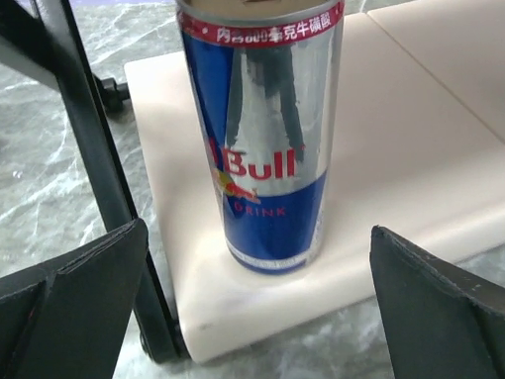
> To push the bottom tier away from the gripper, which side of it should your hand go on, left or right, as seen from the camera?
left
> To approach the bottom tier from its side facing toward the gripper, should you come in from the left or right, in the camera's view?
left
